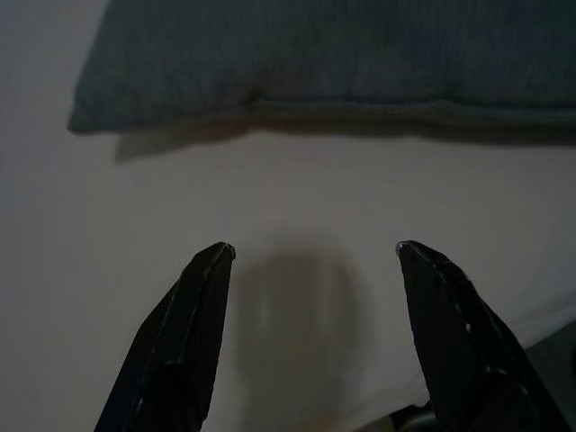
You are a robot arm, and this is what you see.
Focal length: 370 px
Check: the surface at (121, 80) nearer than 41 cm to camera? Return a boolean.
True
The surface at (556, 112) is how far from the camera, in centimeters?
18.3 cm.
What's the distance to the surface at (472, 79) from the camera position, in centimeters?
17.6 cm.
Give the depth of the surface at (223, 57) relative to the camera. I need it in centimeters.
17.7 cm.
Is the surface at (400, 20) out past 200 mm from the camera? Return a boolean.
False
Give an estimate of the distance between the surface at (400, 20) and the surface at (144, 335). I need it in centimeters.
16.7 cm.
